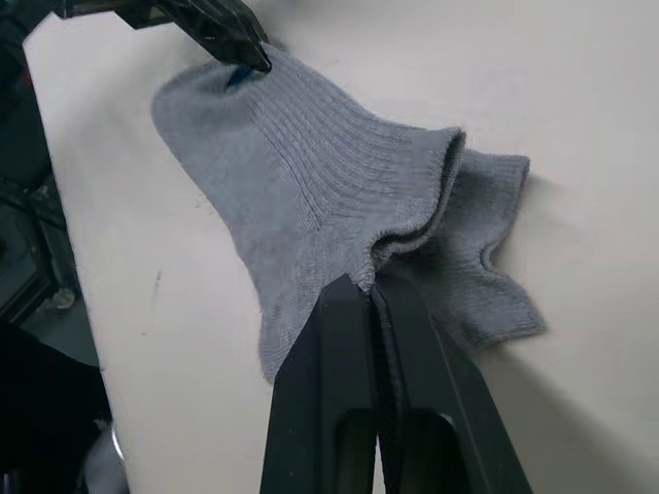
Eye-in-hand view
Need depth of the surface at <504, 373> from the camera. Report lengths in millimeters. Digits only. 116
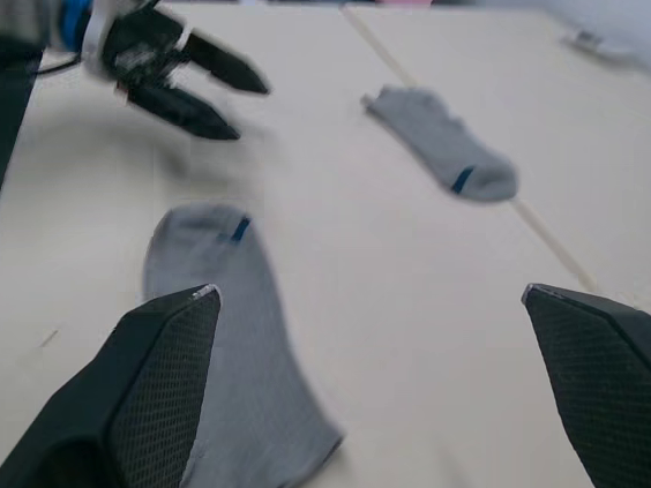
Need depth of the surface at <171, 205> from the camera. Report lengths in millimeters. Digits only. 337
